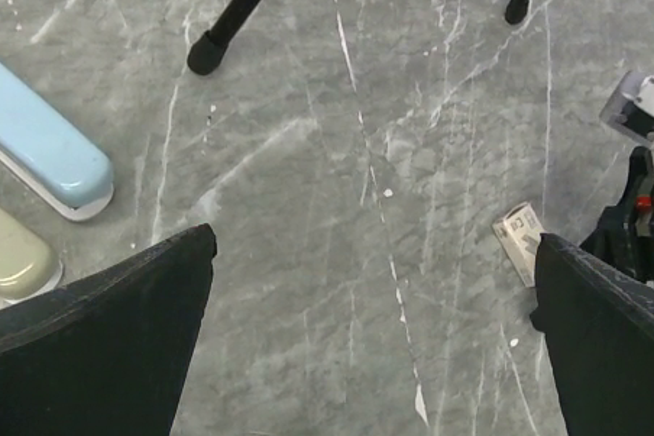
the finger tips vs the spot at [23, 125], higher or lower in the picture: lower
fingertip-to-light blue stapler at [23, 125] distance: 20.3 cm
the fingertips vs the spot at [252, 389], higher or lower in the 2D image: higher
